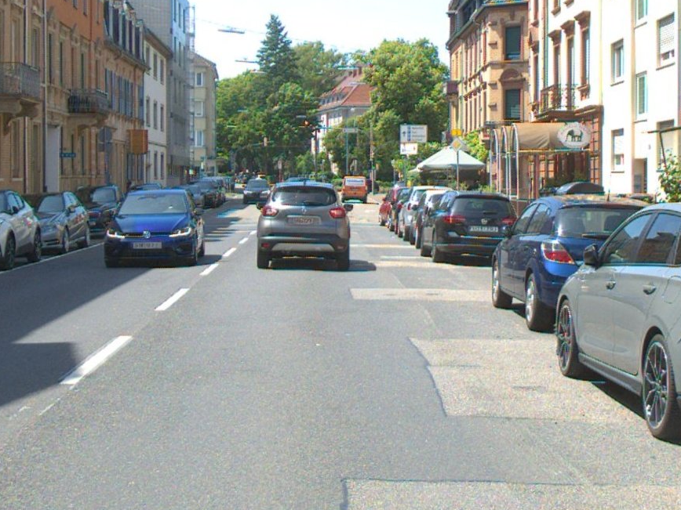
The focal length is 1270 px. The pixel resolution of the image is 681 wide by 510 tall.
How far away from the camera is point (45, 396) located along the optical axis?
9.15m

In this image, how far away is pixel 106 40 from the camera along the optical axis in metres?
60.3

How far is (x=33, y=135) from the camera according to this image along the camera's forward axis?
149 feet

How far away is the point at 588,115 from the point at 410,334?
32394 mm

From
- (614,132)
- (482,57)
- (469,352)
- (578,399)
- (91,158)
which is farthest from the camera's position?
(482,57)

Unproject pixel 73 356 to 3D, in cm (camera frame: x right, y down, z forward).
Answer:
(-243, 88, 1158)

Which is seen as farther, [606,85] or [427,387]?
[606,85]

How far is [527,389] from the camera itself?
10.2 meters

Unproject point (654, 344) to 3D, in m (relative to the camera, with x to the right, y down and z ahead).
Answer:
(1.90, 0.51, 7.70)

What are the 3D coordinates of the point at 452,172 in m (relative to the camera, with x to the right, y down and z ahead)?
(6.43, -4.53, 72.69)

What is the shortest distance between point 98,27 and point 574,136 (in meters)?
25.3

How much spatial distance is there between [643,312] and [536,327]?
21.2 ft

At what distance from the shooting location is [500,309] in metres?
16.7

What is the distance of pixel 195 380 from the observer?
10.2 meters

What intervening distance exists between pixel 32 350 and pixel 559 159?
4121cm

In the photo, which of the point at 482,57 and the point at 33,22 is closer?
the point at 33,22

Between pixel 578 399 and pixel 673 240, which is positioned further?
pixel 578 399

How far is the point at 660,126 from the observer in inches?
1399

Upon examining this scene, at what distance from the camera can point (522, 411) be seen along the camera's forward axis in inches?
354

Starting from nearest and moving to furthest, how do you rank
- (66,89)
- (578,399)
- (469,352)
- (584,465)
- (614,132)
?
(584,465) → (578,399) → (469,352) → (614,132) → (66,89)

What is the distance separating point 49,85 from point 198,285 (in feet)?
97.2

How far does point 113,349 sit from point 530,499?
20.7 ft

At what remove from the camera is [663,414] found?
8.04 metres
